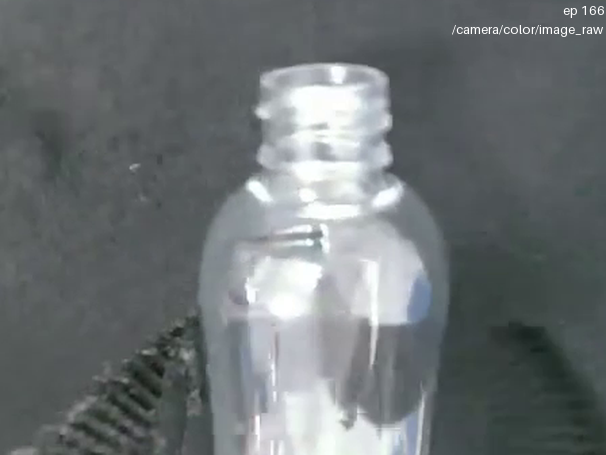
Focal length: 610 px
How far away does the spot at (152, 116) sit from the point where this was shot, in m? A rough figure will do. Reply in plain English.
Approximately 0.11 m.

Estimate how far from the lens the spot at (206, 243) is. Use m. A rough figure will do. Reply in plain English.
It's 0.12 m away.

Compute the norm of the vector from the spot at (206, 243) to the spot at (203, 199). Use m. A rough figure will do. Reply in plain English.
~0.01 m

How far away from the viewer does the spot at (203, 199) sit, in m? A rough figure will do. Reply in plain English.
That's 0.12 m.

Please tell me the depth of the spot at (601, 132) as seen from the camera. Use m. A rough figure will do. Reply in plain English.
0.12 m, roughly.

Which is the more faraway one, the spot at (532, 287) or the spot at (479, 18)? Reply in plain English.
Looks like the spot at (532, 287).

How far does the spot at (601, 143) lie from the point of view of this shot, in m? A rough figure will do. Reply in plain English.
I'd say 0.12 m.

